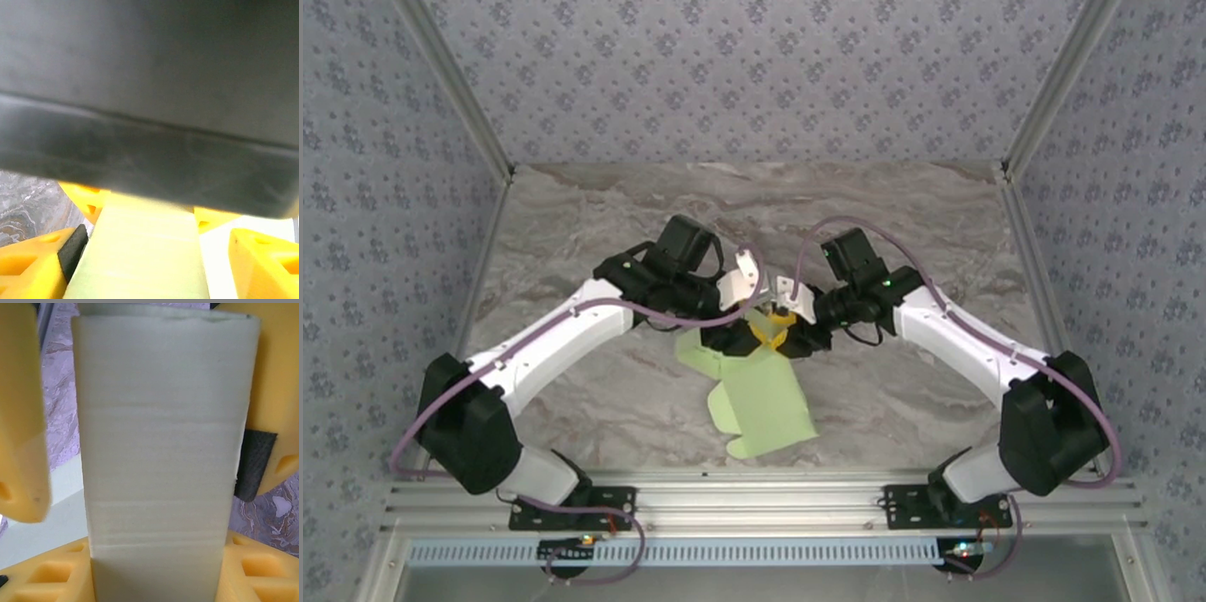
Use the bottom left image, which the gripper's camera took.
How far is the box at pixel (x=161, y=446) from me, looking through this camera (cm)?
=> Depth: 5.9 centimeters.
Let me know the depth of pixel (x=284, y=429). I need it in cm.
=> The depth is 5.3 centimeters.
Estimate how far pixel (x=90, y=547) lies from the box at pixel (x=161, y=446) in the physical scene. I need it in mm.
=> That's roughly 36 millimeters.
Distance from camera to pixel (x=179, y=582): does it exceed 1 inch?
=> yes
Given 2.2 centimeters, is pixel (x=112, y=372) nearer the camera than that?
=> no
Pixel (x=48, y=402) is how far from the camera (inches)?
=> Pixel (x=48, y=402) sits about 13.0 inches away.
